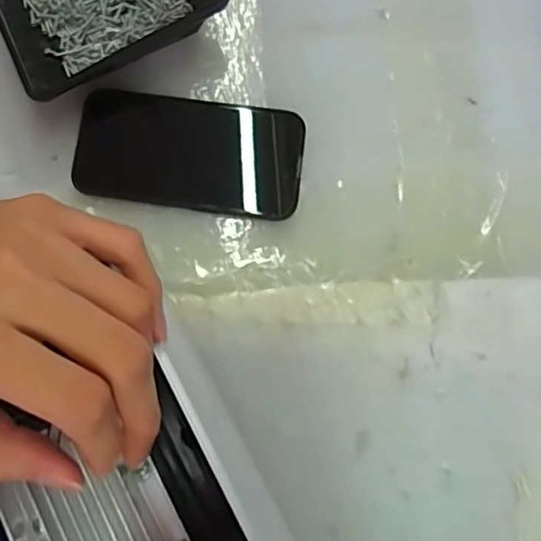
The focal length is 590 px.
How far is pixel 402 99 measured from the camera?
40.5 centimetres

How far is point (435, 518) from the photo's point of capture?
0.405 metres

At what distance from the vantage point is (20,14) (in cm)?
36.6

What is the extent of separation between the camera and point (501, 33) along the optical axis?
404 mm

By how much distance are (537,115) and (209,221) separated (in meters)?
0.227

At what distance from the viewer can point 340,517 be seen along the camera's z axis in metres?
0.398

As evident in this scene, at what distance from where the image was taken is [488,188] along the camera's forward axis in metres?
0.402

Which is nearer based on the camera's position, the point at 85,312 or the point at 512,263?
the point at 85,312

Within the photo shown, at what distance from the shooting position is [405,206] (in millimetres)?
404

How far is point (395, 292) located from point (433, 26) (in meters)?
0.186

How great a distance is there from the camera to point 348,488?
398 millimetres

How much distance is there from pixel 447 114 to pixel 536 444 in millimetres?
208

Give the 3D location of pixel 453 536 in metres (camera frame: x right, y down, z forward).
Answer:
(0.103, 0.150, 0.406)

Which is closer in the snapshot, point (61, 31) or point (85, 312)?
point (85, 312)

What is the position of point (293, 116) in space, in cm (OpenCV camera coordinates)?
(1.4, -10.4, 38.2)

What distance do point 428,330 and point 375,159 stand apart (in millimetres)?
113

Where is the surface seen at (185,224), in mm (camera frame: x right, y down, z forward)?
(-58, -33, 387)

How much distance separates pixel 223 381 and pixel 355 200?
0.475 ft

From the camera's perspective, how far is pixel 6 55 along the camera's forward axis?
1.236 feet

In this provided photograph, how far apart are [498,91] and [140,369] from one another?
32.0 cm
